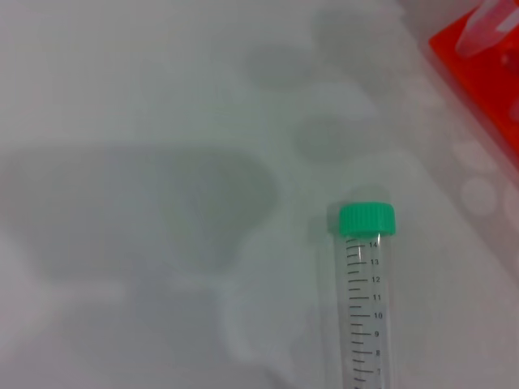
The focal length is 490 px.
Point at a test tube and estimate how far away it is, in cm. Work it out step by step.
Position in the image: (366, 223)
Endpoints: (338, 295), (388, 295)
Size in pixels = 388 - 338 = 50 px
Real size ≈ 1.9 cm
Distance from the camera = focal length · real size / size in pixels = 490 · 1.9 / 50 = 18.6 cm
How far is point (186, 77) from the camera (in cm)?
20.2
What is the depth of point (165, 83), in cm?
20.0
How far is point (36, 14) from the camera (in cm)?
19.7
